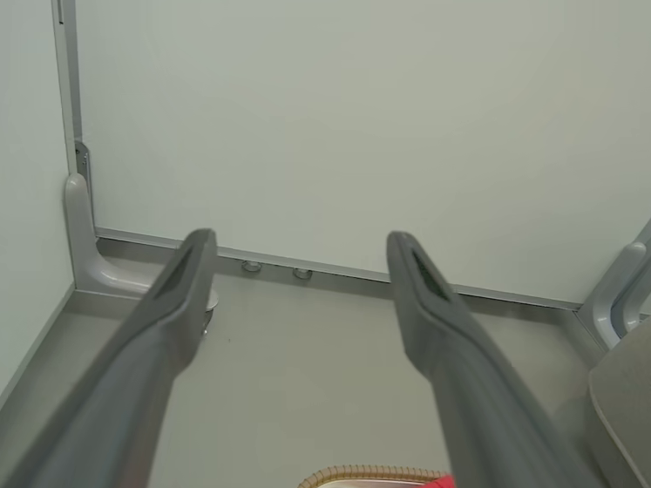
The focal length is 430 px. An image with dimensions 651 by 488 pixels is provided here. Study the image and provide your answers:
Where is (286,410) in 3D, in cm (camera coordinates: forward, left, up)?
(61.5, 5.6, -23.8)

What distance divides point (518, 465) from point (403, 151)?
2.052 ft

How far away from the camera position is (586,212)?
2.457 ft

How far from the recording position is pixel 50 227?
1.575ft

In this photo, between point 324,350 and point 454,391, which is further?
point 324,350

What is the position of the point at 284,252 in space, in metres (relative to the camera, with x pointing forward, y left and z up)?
(0.751, 0.072, -0.014)

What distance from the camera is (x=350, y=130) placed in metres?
0.627

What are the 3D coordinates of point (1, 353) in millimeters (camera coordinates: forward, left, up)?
(421, 344, -118)

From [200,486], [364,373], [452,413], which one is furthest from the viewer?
[364,373]

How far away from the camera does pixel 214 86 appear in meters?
0.568

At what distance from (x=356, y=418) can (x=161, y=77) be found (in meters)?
0.559

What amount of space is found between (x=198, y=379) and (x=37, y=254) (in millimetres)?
280

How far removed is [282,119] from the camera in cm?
60.7

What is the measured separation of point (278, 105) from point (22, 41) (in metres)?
0.323

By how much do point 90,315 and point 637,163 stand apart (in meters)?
0.906

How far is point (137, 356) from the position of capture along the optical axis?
0.070m

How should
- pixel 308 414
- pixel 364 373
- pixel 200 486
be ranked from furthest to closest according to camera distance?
pixel 364 373, pixel 308 414, pixel 200 486

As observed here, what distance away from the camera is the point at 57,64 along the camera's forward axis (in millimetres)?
419

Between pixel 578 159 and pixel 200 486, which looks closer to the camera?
pixel 200 486

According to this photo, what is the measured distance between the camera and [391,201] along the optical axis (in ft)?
2.316

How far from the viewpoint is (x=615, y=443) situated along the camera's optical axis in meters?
0.578

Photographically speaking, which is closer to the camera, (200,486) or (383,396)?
(200,486)

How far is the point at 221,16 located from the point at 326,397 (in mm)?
556
